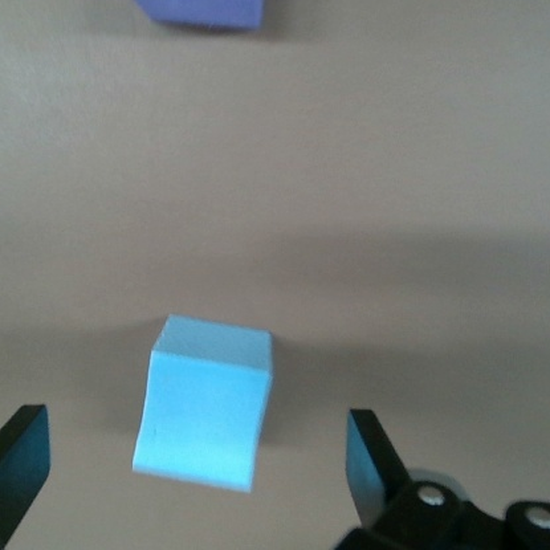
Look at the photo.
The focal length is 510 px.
**Guess the length of the blue block near (211, 367). Say it as you would aloud.**
Eighty-three millimetres.

**How wide is the blue block near (211, 367) where the fingers would close on it? Say it as you would aloud.**
Fifty-seven millimetres.

**From this vantage point, how far off is the blue block near (211, 367)? Say it as you would aloud.**
Two hundred forty-five millimetres.

